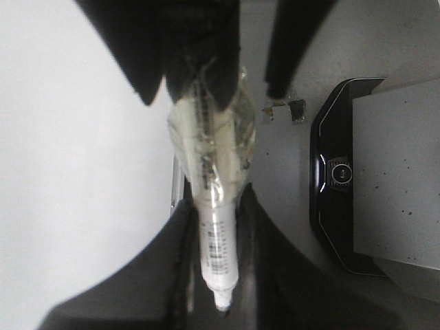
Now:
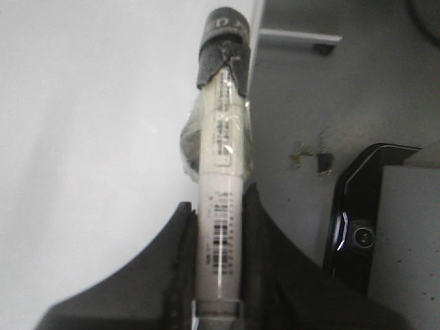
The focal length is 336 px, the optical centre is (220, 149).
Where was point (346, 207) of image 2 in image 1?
[322, 149]
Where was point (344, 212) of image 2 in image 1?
[321, 154]
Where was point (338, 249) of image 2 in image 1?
[321, 191]
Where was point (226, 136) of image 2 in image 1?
moved
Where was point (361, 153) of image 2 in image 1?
[331, 94]
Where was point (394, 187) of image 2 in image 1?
[364, 117]
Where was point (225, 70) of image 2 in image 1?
moved
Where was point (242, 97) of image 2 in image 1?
moved
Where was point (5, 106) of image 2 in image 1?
out of view
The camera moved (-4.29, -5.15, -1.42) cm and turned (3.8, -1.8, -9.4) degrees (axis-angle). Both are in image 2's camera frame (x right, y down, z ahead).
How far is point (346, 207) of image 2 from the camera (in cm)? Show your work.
In image 1: (322, 149)
Lens distortion: small
Without the rotation = (322, 149) rotated by (-3.8, 1.8, 9.4) degrees = (331, 189)
Shift in y = 189 - 207 = -18 px
Pixels from centre = 189 - 149 = 40 px
Depth = (focal length * move down - pixels from centre * move ahead) / shift = (336 * (-5.15) - 40 * (-1.42)) / (-18) = (-1730.4 - (-56.8)) / (-18) = -1673.6 / (-18) = 93.0 cm
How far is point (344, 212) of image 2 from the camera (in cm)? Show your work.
In image 1: (321, 154)
Lens distortion: small
Without the rotation = (321, 154) rotated by (-3.8, 1.8, 9.4) degrees = (329, 194)
Shift in y = 194 - 212 = -18 px
Pixels from centre = 194 - 149 = 45 px
Depth = (focal length * move down - pixels from centre * move ahead) / shift = (336 * (-5.15) - 45 * (-1.42)) / (-18) = (-1730.4 - (-63.9)) / (-18) = -1666.5 / (-18) = 92.6 cm
